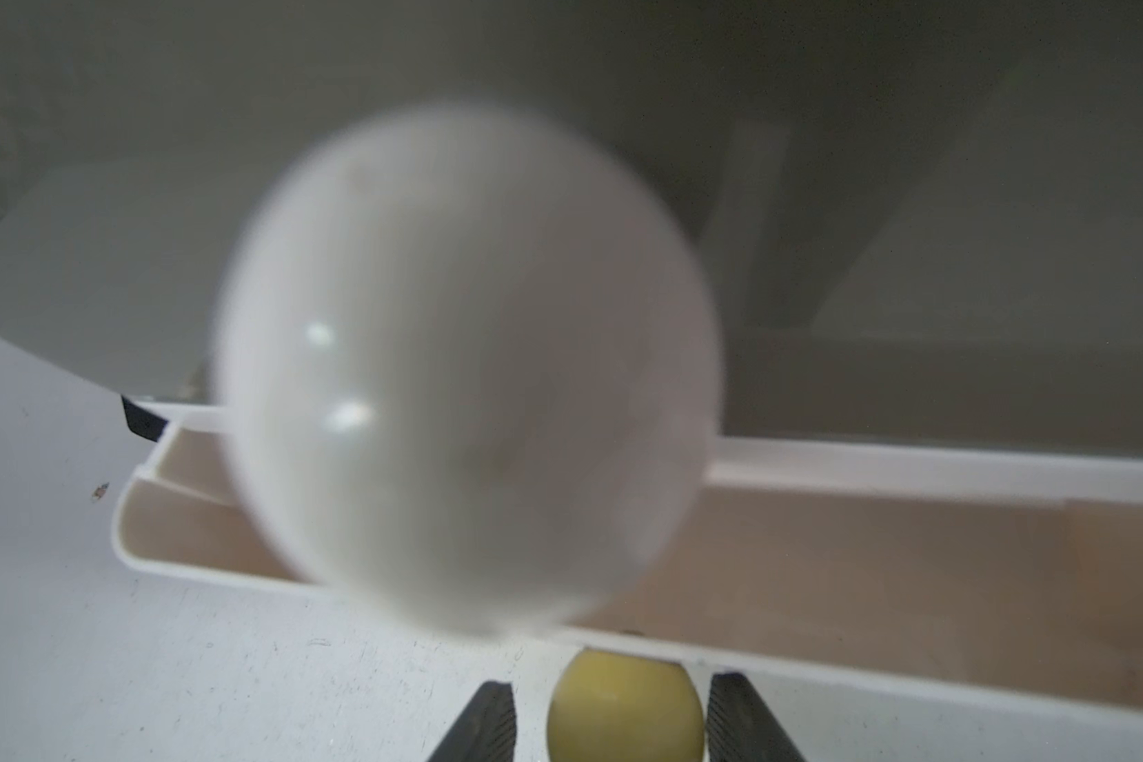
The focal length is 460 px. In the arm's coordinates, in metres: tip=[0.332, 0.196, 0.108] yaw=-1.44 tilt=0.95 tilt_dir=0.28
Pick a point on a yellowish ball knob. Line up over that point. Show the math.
Yellowish ball knob: pixel (627, 713)
Spot straight below the gripper: (607, 696)
Error right in the picture ≈ 0.005 m
Error up in the picture ≈ -0.003 m
Picture right, in the arm's axes = (cos(yaw), sin(yaw)) = (cos(-1.44), sin(-1.44)) = (0.130, -0.991)
Picture up, in the arm's axes = (-sin(yaw), cos(yaw)) = (0.991, 0.130)
Move = error right · picture right + error up · picture up = 0.005 · (0.130, -0.991) + (-0.003) · (0.991, 0.130) = (-0.002, -0.005) m
Target = tip + move = (0.332, 0.196) + (-0.002, -0.005) = (0.330, 0.191) m
Length of the move = √((-0.002)² + (-0.005)²) = 0.005 m
Lined up before the move (within 0.02 m)? 0.005 < 0.02, so yes
